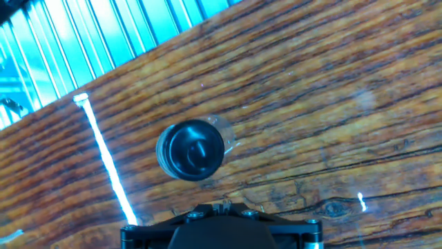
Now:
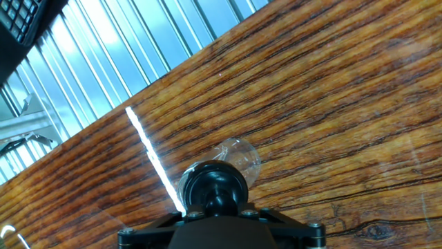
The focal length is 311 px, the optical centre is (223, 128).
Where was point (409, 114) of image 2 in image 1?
[369, 99]
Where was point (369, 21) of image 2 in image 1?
[342, 15]
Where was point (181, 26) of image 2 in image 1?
[174, 5]
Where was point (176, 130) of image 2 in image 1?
[156, 104]
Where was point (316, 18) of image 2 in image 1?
[297, 9]
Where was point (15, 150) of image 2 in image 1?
out of view
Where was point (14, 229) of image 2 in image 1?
out of view
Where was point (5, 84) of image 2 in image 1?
out of view
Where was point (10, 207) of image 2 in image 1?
out of view
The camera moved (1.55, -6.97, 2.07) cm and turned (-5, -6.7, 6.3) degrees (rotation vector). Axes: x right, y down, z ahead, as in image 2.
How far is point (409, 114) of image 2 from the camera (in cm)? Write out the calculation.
In image 1: (369, 99)
Lens distortion: small
Without the rotation = (369, 99) rotated by (5, 6.7, -6.3) degrees = (413, 49)
Parallax in y = 49 − 114 = -65 px
Pixels from centre = 49 − 128 = -79 px
Depth = (focal length × move down − pixels from centre × move ahead) / parallax = (311 × (-6.97) − (-79) × 2.07) / (-65) = (-2167.67 − (-163.53)) / (-65) = -2004.14 / (-65) = 30.8 cm
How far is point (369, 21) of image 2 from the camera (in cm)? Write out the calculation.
In image 1: (342, 15)
Lens distortion: small
Without the rotation = (342, 15) rotated by (5, 6.7, -6.3) degrees = (375, -40)
Parallax in y = -40 − 21 = -61 px
Pixels from centre = -40 − 128 = -168 px
Depth = (focal length × move down − pixels from centre × move ahead) / parallax = (311 × (-6.97) − (-168) × 2.07) / (-61) = (-2167.67 − (-347.76)) / (-61) = -1819.91 / (-61) = 29.8 cm
